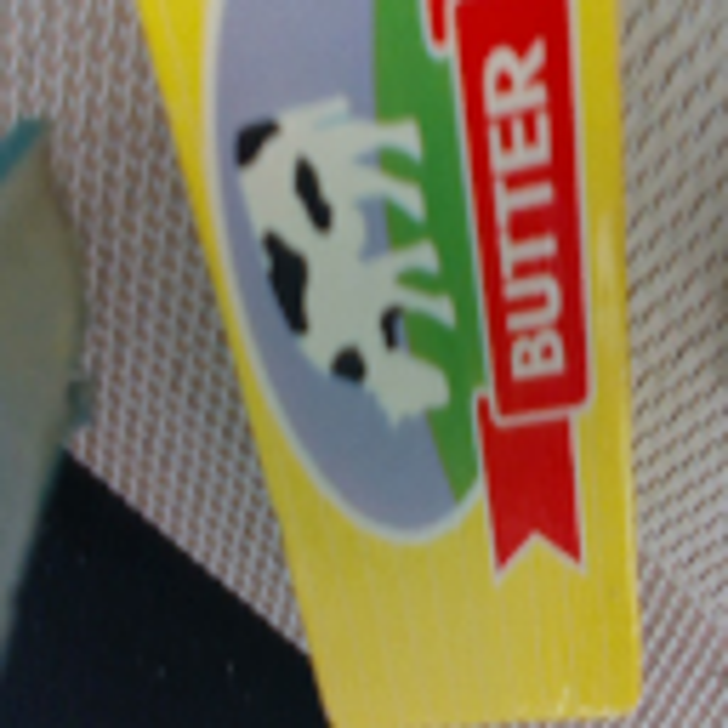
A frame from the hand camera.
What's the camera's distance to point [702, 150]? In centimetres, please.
7.4
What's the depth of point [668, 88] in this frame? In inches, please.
2.8
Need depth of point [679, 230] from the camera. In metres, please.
0.078
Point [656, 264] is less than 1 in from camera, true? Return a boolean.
false
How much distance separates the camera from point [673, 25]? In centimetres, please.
6.8
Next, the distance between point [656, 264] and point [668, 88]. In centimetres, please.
1.5
